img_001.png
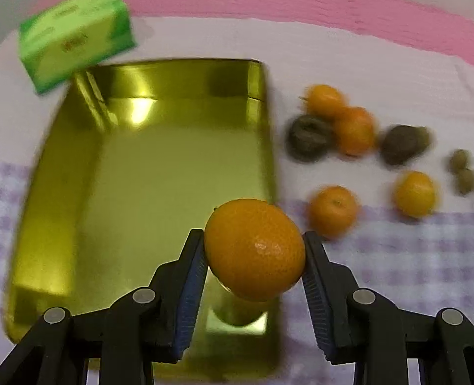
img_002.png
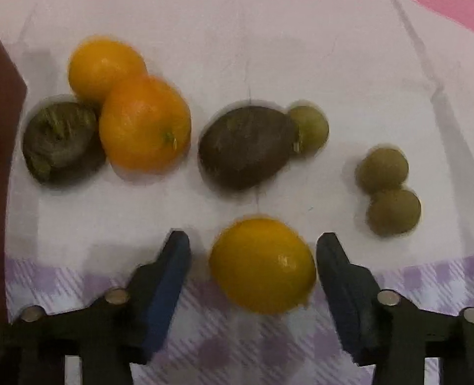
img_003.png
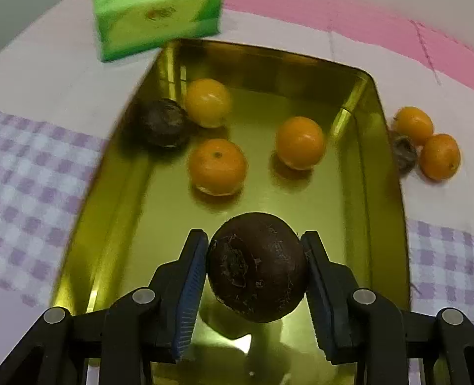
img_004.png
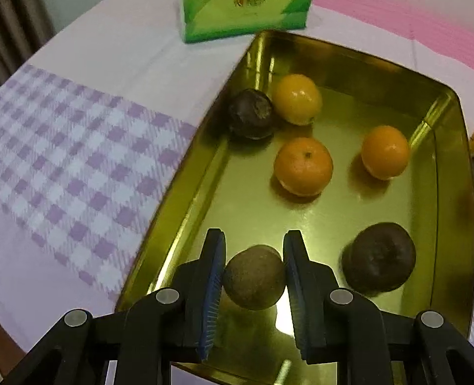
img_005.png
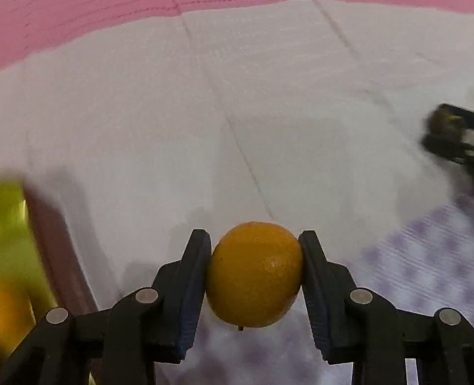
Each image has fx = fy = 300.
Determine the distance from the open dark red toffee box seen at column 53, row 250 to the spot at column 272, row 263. Between the open dark red toffee box seen at column 53, row 250 and the spot at column 272, row 263, the distance is 15.5 centimeters.
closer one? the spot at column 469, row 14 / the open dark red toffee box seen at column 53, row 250 Between the open dark red toffee box seen at column 53, row 250 and the spot at column 469, row 14, the nearer to the camera turns out to be the open dark red toffee box seen at column 53, row 250.
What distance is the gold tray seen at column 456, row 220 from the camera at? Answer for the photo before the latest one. Seen from the camera, the gold tray seen at column 456, row 220 lies at a depth of 16.3 centimeters.
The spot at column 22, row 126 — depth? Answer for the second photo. Looking through the camera, the spot at column 22, row 126 is about 12.7 centimeters away.
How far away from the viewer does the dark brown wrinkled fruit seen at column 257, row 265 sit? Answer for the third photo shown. Along the camera's viewing axis, the dark brown wrinkled fruit seen at column 257, row 265 is 9.5 centimeters out.
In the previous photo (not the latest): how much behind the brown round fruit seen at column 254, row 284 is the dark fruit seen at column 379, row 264 From the camera, the dark fruit seen at column 379, row 264 is more distant than the brown round fruit seen at column 254, row 284 by 5.1 centimeters.
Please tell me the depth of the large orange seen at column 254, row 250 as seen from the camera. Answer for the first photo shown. The large orange seen at column 254, row 250 appears at a camera distance of 9.8 centimeters.
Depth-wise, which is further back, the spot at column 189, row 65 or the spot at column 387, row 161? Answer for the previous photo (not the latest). Of the spot at column 189, row 65 and the spot at column 387, row 161, the one sitting further away is the spot at column 189, row 65.
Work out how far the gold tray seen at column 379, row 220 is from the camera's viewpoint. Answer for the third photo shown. The distance from the camera to the gold tray seen at column 379, row 220 is 18.5 centimeters.
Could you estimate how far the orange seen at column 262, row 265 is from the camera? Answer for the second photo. Along the camera's viewing axis, the orange seen at column 262, row 265 is 10.0 centimeters out.
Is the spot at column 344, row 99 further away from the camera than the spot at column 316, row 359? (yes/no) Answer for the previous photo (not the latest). yes
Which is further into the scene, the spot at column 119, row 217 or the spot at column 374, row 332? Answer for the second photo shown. Of the spot at column 119, row 217 and the spot at column 374, row 332, the one with the larger depth is the spot at column 119, row 217.
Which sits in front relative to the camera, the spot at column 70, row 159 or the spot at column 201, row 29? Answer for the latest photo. Between the spot at column 70, row 159 and the spot at column 201, row 29, the one that comes first in depth is the spot at column 70, row 159.
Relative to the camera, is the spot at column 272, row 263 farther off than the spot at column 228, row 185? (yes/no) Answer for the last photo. no
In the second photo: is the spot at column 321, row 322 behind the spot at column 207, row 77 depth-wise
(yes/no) no
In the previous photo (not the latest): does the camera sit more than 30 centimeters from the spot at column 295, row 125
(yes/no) no
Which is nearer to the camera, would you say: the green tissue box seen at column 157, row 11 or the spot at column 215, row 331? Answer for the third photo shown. In the depth comparison of the green tissue box seen at column 157, row 11 and the spot at column 215, row 331, the closer one is the spot at column 215, row 331.
